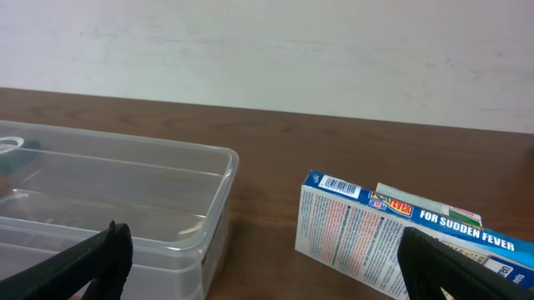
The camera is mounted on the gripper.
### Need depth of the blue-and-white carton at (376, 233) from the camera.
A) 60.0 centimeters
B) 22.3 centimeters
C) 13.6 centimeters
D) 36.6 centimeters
B) 22.3 centimeters

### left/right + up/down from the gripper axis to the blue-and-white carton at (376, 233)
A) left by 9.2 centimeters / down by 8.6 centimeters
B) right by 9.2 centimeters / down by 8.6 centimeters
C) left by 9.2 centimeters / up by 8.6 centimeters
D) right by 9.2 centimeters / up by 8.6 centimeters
B) right by 9.2 centimeters / down by 8.6 centimeters

